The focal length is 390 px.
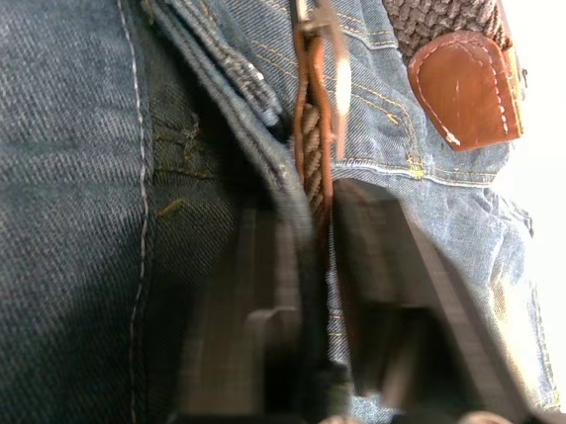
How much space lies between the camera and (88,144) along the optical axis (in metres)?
0.077

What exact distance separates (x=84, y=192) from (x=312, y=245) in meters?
0.045

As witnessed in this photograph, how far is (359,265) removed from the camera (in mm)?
64

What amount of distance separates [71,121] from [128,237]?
2.6cm

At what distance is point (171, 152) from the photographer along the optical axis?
0.089 metres

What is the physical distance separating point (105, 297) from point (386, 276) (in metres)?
0.052

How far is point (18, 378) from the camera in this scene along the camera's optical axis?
6.2 cm

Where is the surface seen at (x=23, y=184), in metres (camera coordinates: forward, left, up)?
(0.068, 0.046, 0.005)

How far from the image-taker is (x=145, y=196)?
83 millimetres

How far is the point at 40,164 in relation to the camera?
70mm

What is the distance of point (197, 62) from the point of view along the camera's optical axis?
0.088 m

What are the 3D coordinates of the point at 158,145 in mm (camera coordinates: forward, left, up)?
(87, 28, 15)

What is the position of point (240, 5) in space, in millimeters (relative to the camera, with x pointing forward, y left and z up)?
(115, 13, 62)

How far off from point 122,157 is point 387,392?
6.8 centimetres

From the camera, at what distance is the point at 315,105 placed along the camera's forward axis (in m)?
0.078

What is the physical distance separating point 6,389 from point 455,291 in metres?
0.074

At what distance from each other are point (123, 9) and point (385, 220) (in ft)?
0.249

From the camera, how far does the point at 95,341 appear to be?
0.233ft
